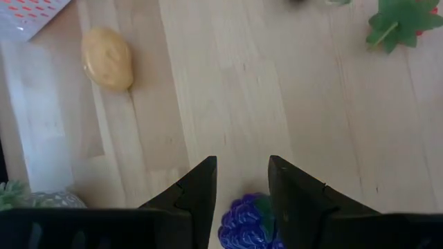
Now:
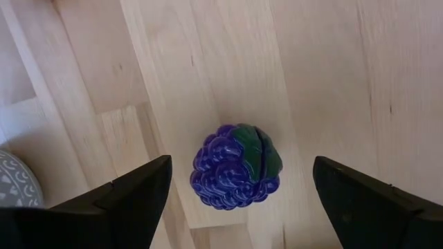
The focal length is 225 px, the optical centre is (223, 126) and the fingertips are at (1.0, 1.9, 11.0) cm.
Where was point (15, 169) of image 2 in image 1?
[74, 202]
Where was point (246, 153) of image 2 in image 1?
[263, 220]
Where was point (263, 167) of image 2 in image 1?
[275, 231]
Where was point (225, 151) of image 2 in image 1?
[248, 215]
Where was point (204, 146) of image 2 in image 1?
[232, 209]
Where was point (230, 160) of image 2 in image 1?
[251, 223]
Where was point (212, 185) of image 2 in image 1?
[237, 241]
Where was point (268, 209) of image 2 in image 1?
out of view
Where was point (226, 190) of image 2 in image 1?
[247, 246]
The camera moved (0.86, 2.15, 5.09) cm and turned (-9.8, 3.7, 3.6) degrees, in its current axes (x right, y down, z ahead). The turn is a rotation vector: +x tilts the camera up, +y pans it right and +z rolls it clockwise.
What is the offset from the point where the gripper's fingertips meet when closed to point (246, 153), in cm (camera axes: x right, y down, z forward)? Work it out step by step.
Match in image 1: (263, 220)
Lens distortion: small
With the camera's turn undone = (263, 220) rotated by (9.8, -3.7, -3.6) degrees = (251, 175)
Shift in y = 175 - 153 = 22 px
Pixels from centre = 175 - 126 = 49 px
Depth = (focal length · move down - pixels from centre · move ahead) / shift = (225 · 2.15 - 49 · 5.09) / 22 = (483.75 - 249.41) / 22 = 234.34 / 22 = 10.7 cm
Right of the camera = (x - centre x) · depth / focal length = (246 - 223) · 10.7 / 225 = 1.1 cm
Down from the camera = (y - centre y) · depth / focal length = (153 - 126) · 10.7 / 225 = 1.3 cm
Offset = (right, down, depth) - fingertips = (1.1, 1.3, 10.7) - (1.0, 1.9, 11.0) = (0.1, -0.6, -0.3) cm
Between the fingers? yes
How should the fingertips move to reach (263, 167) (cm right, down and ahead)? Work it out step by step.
Match in image 1: (275, 231)
Lens distortion: small
With the camera's turn undone = (275, 231) rotated by (9.8, -3.7, -3.6) degrees = (262, 183)
Shift in y = 183 - 167 = 16 px
Pixels from centre = 183 - 126 = 57 px
Depth = (focal length · move down - pixels from centre · move ahead) / shift = (225 · 2.15 - 57 · 5.09) / 16 = (483.75 - 290.13) / 16 = 193.62 / 16 = 12.1 cm
Right of the camera = (x - centre x) · depth / focal length = (263 - 223) · 12.1 / 225 = 2.2 cm
Down from the camera = (y - centre y) · depth / focal length = (167 - 126) · 12.1 / 225 = 2.2 cm
Offset = (right, down, depth) - fingertips = (2.2, 2.2, 12.1) - (1.0, 1.9, 11.0) = (1.2, 0.3, 1.1) cm
Between the fingers? maybe
